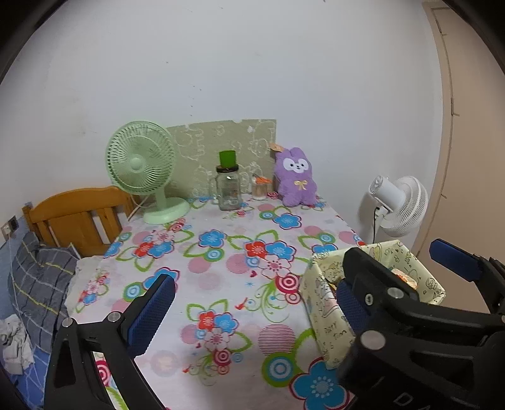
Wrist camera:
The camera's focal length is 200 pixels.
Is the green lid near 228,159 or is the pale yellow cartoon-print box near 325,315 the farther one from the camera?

the green lid

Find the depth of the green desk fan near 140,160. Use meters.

0.421 meters

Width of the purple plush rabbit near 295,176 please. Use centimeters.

11.9 centimeters

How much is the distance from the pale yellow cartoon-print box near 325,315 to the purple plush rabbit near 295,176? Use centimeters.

49.0 centimeters

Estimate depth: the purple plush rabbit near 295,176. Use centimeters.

62.3 centimeters

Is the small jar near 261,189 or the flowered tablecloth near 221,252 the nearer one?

the flowered tablecloth

